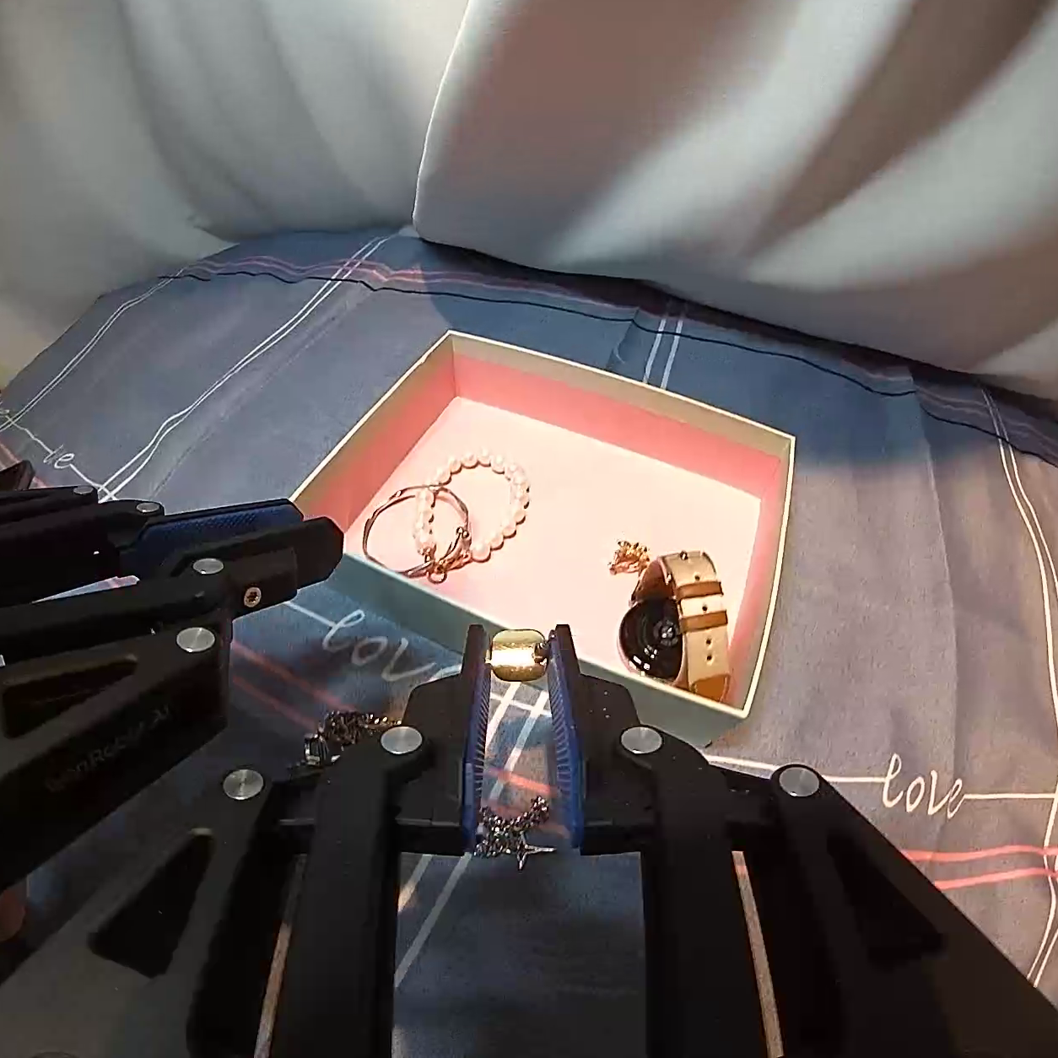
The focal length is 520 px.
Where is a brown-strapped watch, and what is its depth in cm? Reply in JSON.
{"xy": [659, 648], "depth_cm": 20.8}
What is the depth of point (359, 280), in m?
0.438
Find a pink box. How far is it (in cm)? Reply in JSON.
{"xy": [622, 458], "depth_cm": 28.7}
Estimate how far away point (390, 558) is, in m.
0.248
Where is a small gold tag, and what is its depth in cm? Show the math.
Pixel: (518, 655)
Edges: (517, 629), (517, 681)
Size in the image = 681 - 629 = 52 px
Real size: about 1.2 cm
Distance = focal length * real size / size in the image = 520 * 1.2 / 52 = 12.0 cm
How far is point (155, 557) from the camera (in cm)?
10.9
